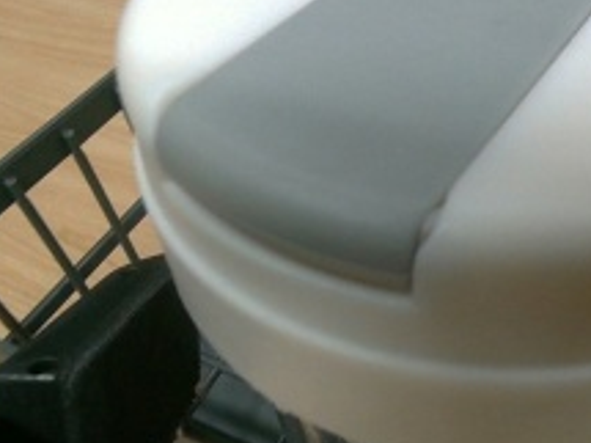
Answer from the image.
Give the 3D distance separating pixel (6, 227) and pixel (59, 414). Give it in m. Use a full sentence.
From pixel (6, 227) to pixel (59, 414) it is 0.246 meters.
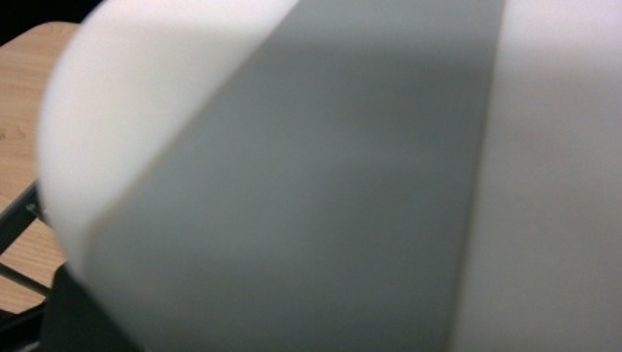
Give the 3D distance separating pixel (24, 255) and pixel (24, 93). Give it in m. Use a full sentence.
From pixel (24, 255) to pixel (24, 93) it is 0.212 meters.
